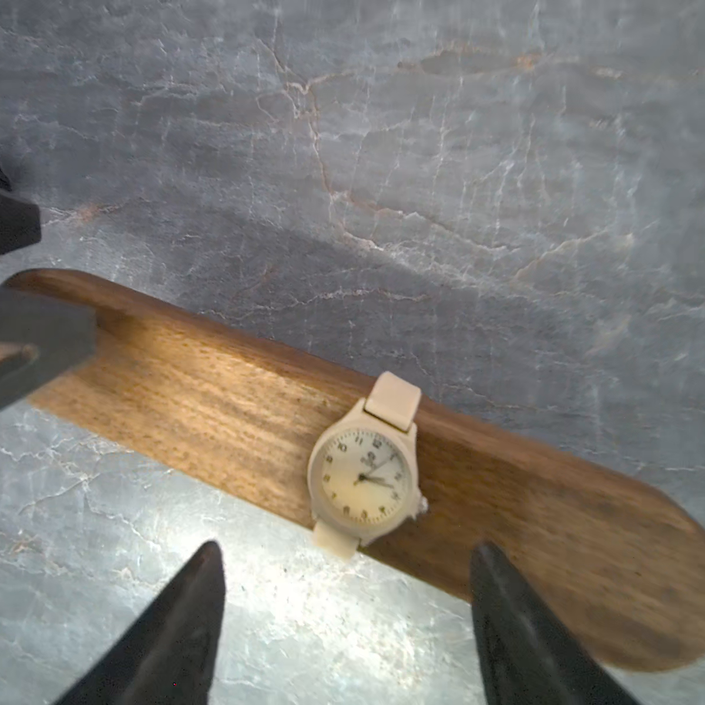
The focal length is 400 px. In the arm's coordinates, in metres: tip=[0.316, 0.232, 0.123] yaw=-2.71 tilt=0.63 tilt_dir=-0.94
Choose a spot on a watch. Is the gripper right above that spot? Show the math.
Watch: pixel (362, 474)
Spot straight below the gripper: (355, 541)
Gap right in the picture ≈ 0.002 m
Gap up in the picture ≈ 0.018 m
Picture right, in the arm's axes = (cos(yaw), sin(yaw)) = (cos(-2.71), sin(-2.71)) = (-0.908, -0.418)
Picture up, in the arm's axes = (-sin(yaw), cos(yaw)) = (0.418, -0.908)
Move = gap right · picture right + gap up · picture up = 0.002 · (-0.908, -0.418) + 0.018 · (0.418, -0.908) = (0.006, -0.017) m
Target = tip + move = (0.316, 0.232) + (0.006, -0.017) = (0.322, 0.215) m
Distance to move = √(0.006² + (-0.017)²) = 0.018 m
Lined up (within 0.02 m)? 0.018 < 0.02, so yes
